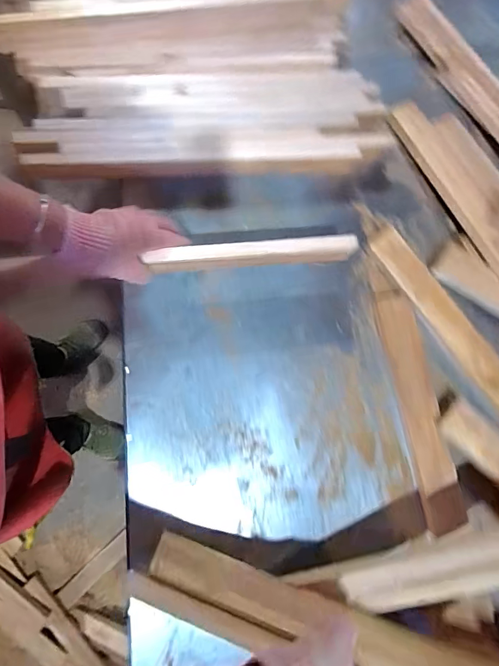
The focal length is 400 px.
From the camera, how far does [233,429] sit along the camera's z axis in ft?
1.960

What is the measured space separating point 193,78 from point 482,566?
2.444ft

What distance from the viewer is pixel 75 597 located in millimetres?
1227

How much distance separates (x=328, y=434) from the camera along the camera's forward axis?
2.007ft

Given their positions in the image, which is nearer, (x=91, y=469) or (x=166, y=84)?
(x=166, y=84)

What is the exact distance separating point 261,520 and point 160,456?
16.5 centimetres

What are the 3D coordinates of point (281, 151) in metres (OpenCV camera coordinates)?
(0.042, -0.284, 0.587)

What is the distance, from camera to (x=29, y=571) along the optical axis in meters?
1.214

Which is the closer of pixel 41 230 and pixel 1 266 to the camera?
pixel 41 230

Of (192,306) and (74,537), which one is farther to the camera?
(74,537)

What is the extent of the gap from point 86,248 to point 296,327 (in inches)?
13.12

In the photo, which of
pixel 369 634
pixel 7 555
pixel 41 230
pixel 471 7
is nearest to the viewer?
pixel 41 230

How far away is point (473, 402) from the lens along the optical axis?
62.4 centimetres

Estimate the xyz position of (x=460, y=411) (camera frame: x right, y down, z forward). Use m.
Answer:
(0.281, 0.097, 0.617)

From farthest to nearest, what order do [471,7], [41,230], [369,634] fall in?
1. [471,7]
2. [369,634]
3. [41,230]

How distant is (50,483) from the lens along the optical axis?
0.679 meters

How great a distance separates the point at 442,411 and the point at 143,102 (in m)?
0.631

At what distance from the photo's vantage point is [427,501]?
639 millimetres

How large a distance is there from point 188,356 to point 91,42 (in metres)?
0.516

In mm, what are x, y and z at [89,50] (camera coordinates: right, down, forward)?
(-261, -454, 549)

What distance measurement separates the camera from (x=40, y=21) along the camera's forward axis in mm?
503

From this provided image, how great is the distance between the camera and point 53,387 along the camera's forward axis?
4.041 feet

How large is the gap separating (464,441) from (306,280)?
0.990 ft
